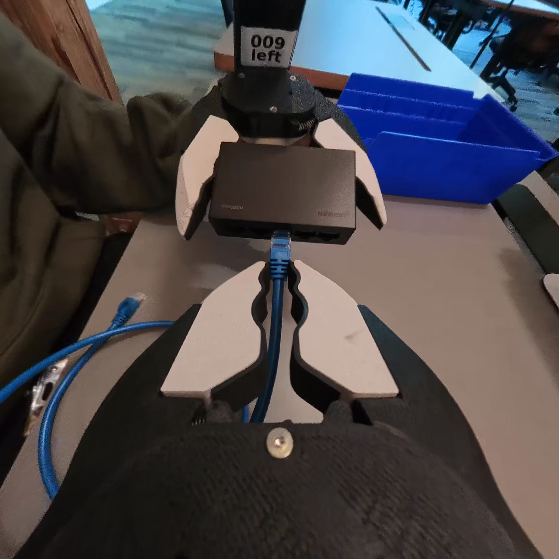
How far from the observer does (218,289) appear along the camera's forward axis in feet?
0.34

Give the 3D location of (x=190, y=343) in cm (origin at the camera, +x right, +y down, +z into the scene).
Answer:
(-2.9, 2.1, 7.7)

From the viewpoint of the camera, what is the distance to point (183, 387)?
0.212ft

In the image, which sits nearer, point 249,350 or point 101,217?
point 249,350

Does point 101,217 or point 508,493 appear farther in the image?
point 101,217

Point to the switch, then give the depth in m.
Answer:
(282,184), 0.137 m

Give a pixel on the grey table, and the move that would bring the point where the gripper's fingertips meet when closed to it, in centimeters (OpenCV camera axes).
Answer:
(423, 302), offset (18.4, 3.8, 15.5)

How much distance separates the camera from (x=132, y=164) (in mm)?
282

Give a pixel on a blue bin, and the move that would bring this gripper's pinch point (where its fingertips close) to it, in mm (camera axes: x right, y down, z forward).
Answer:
[453, 145], offset (243, -179, 183)

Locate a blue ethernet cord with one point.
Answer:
(277,332)

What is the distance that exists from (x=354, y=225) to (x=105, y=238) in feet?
1.12

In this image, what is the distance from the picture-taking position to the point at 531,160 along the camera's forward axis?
348 mm

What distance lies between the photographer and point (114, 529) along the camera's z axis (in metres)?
0.04

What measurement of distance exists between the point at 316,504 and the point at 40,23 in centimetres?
88.5

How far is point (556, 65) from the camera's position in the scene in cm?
335.2

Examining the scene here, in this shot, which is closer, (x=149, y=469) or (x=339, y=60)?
(x=149, y=469)

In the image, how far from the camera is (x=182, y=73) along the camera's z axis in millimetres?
2270

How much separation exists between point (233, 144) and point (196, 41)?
12.747 feet

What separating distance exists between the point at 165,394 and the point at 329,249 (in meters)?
0.29

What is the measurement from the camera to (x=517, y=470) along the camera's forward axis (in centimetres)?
21.3

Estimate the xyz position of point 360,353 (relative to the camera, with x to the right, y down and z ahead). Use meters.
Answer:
(0.026, 0.024, 0.075)
